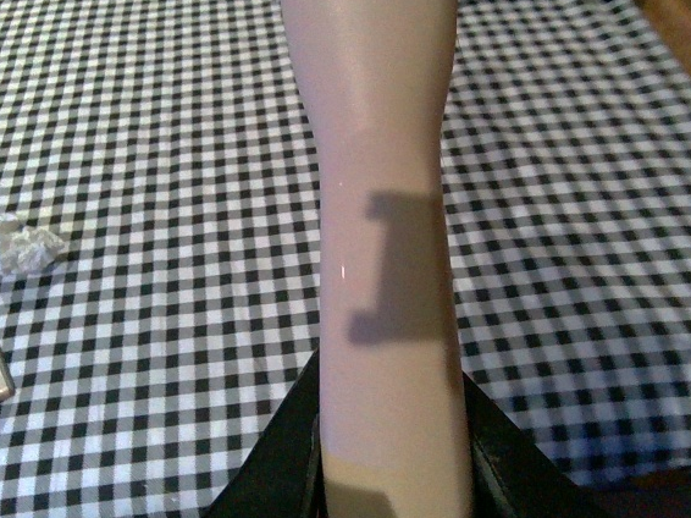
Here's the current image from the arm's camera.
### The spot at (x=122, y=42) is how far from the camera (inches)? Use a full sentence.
The estimated depth of the spot at (x=122, y=42) from the camera is 21.4 inches.

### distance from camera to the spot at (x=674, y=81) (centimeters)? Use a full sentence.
The z-distance from the camera to the spot at (x=674, y=81) is 47.0 centimeters.

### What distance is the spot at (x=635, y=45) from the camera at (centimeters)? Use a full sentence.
Looking through the camera, the spot at (x=635, y=45) is about 49.9 centimeters away.

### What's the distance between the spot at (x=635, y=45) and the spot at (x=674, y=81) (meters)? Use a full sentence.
The distance separating the spot at (x=635, y=45) and the spot at (x=674, y=81) is roughly 0.059 meters.

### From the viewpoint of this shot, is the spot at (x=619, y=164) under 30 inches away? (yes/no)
yes

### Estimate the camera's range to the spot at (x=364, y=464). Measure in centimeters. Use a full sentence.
The spot at (x=364, y=464) appears at a camera distance of 7.1 centimeters.

